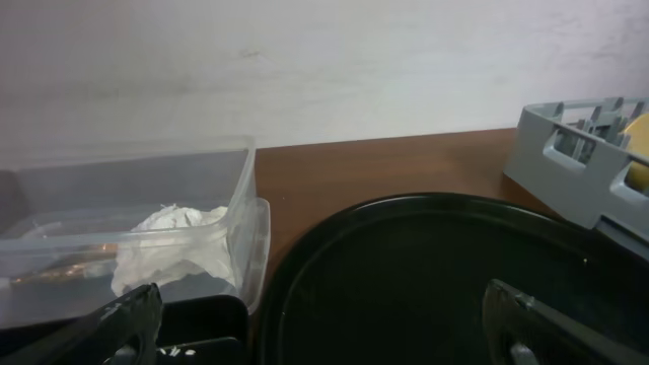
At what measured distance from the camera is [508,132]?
64.9 cm

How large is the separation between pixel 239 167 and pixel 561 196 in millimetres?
400

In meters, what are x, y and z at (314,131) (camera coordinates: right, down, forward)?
(-0.020, -0.097, 0.614)

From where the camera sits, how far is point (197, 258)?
29.5 centimetres

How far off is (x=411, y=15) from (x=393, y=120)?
17.9cm

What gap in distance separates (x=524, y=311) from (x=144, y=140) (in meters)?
0.632

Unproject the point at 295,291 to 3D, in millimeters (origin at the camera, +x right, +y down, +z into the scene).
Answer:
(-29, 103, 314)

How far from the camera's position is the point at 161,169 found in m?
0.404

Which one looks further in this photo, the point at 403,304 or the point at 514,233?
the point at 514,233

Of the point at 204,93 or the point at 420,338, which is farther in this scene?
the point at 204,93

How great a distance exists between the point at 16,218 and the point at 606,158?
2.231ft

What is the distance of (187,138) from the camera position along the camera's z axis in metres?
0.588

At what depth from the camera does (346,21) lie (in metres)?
0.530

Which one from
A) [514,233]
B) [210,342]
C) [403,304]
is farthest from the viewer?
[514,233]

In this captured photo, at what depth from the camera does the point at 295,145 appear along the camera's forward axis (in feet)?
2.046

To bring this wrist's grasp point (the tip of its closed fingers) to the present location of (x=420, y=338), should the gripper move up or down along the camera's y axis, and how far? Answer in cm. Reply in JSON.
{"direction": "down", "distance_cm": 9.3}

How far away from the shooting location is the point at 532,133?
0.451 m

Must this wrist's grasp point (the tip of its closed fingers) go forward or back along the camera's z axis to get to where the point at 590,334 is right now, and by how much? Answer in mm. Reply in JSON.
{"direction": "back", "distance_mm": 32}

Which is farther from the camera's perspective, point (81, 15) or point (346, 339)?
point (81, 15)

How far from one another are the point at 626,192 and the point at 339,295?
0.312 meters

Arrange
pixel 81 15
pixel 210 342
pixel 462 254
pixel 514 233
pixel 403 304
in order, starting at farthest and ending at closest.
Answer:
pixel 81 15, pixel 514 233, pixel 462 254, pixel 403 304, pixel 210 342

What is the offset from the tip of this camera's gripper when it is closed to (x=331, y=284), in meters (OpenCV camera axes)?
(0.006, 0.065, 0.226)

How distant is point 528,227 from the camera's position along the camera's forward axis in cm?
37.8

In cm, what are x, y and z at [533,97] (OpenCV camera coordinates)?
(41.0, -16.8, 64.2)

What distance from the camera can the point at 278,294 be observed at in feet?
0.983

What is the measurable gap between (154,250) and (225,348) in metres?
0.109

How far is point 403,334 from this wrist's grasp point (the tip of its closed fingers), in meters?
0.211
